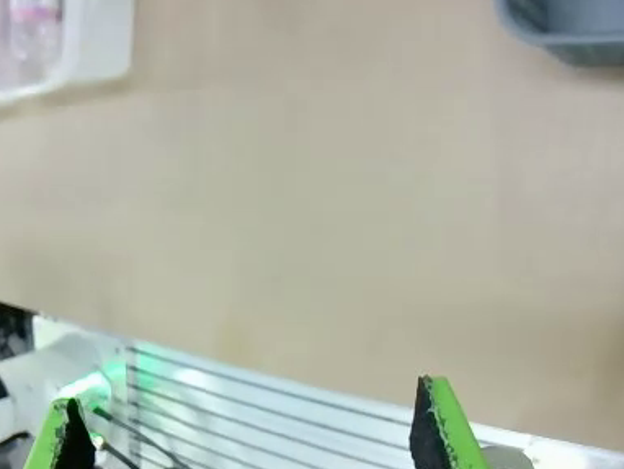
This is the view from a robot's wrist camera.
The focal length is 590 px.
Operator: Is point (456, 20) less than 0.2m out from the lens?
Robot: Nope.
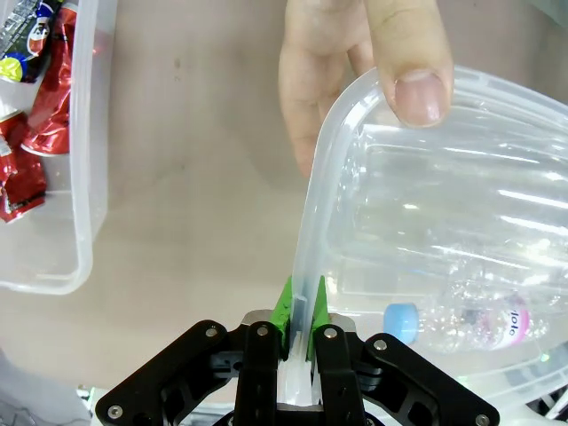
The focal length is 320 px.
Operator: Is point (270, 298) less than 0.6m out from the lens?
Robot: Yep.
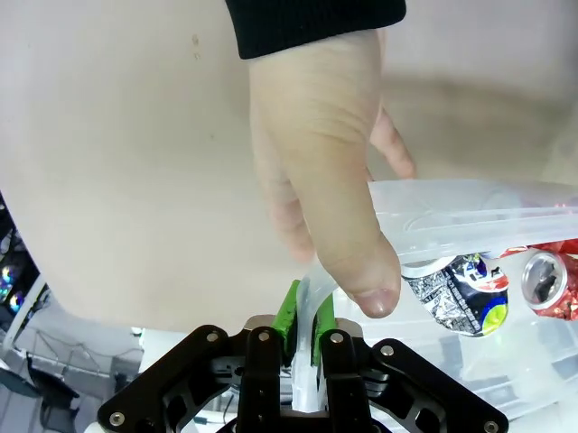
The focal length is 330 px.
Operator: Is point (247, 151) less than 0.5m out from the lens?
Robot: Yep.
